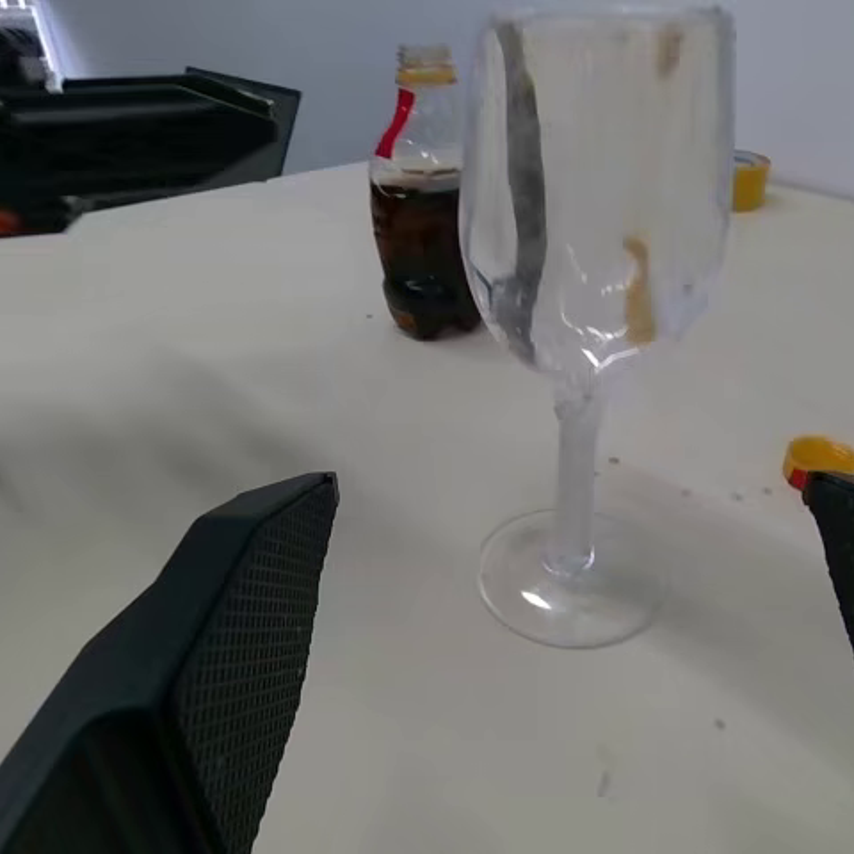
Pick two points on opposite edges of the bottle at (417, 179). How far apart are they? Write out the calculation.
Actual span ≈ 15.0 cm
Edge pixels: (405, 46), (432, 337)
Span in pixels = √((432 - 405)² + (337 - 46)²) = 292 px
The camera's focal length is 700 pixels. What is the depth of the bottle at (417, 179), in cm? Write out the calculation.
Distance = focal length · actual span / span in pixels = 700 · 15.0 / 292 = 36.0 cm
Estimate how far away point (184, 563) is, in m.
0.070
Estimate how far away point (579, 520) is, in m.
0.238
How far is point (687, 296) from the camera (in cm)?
17.8
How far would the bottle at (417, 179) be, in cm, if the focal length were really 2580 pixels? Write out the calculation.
Distance = focal length · actual span / span in pixels = 2580 · 15.0 / 292 = 132.5 cm
